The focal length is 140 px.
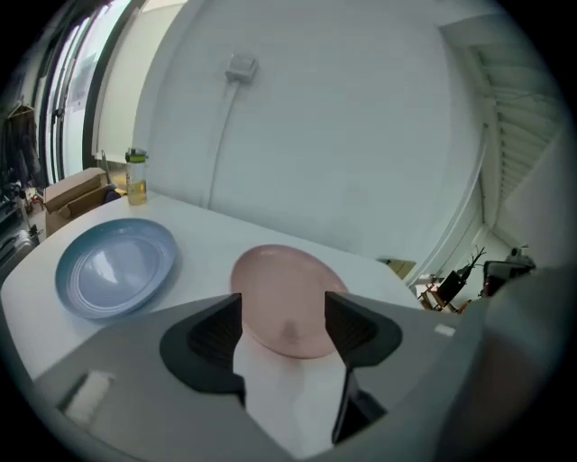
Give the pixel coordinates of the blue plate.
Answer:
(115,267)

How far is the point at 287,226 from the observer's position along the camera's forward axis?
600 mm

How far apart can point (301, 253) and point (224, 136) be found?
1.497ft

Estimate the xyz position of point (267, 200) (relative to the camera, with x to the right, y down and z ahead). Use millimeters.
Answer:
(-74, -114, 531)

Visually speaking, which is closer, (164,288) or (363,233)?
(164,288)

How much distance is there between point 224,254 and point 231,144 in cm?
36.8

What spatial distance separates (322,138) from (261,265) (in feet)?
1.545

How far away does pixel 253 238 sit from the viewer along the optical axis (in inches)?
16.53

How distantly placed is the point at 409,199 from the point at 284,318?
2.922ft

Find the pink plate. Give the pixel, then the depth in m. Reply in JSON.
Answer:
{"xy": [288, 293], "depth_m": 0.274}

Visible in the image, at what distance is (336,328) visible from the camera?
0.071 metres

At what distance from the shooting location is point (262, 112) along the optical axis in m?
0.366

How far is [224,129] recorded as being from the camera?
0.377 metres

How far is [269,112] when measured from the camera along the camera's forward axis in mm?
369

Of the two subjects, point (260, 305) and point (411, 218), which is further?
point (411, 218)

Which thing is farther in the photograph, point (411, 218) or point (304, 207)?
point (411, 218)

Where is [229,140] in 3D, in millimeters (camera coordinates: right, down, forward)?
(-193, -305, 399)

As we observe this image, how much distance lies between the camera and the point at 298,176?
1.631 ft

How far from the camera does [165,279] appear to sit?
0.599 feet
